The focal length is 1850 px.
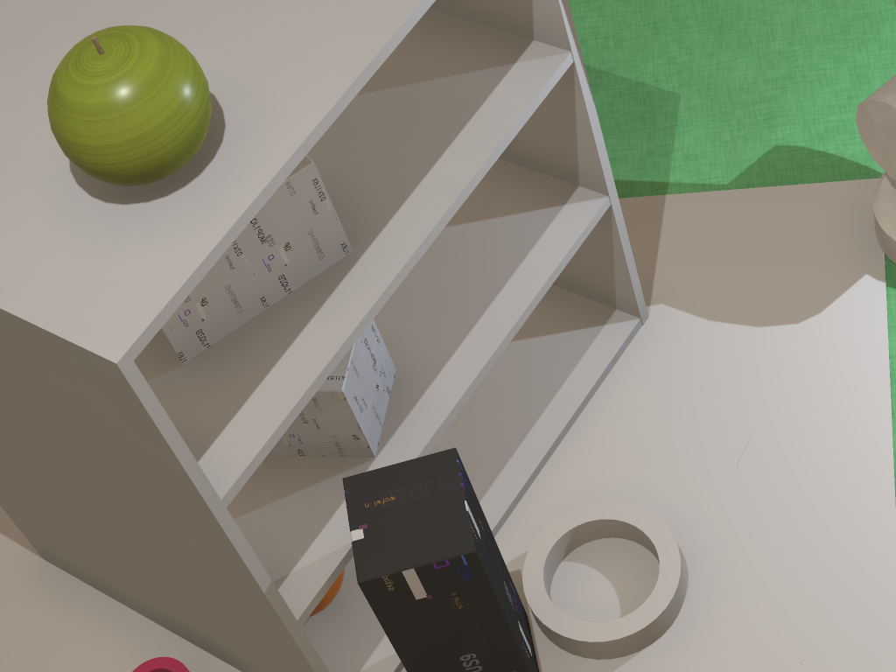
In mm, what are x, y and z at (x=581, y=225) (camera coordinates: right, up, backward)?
(88, 73, -1211)

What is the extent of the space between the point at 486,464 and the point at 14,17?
1.471 ft

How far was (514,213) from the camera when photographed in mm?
1232

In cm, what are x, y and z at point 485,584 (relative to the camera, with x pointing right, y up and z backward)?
(2.1, -14.0, -103.6)

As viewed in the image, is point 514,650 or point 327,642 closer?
point 514,650

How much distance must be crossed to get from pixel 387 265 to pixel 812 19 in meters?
0.58

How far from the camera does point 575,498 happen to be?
1256 millimetres

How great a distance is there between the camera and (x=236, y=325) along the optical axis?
1044 millimetres

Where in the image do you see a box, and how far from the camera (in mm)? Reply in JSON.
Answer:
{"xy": [436, 569], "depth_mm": 1015}

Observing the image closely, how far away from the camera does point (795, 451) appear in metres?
1.24

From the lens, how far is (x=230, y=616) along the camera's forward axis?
1.13 meters

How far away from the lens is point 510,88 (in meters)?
1.11

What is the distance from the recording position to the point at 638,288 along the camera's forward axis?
1.30 metres

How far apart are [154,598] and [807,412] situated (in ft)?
1.49

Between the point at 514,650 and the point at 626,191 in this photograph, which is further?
the point at 626,191

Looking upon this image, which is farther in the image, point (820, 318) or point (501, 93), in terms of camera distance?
point (820, 318)

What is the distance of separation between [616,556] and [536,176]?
260mm

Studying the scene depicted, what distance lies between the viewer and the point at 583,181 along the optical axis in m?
1.23
